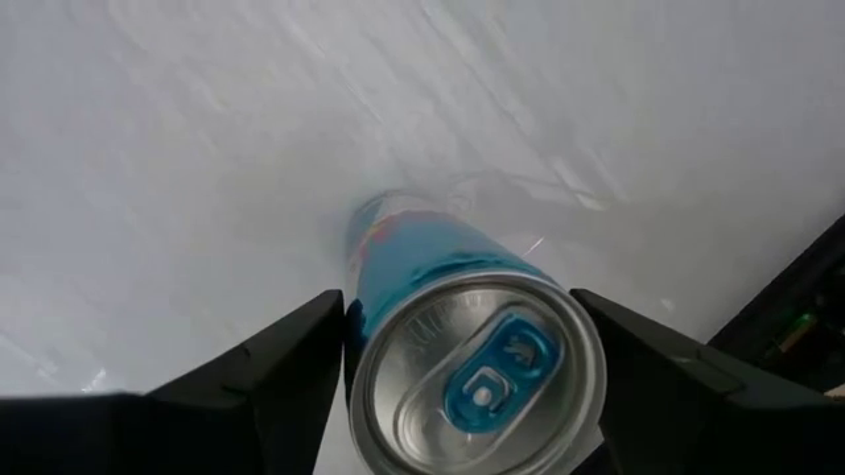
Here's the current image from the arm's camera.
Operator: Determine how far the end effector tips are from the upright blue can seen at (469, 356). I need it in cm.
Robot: About 2.6 cm.
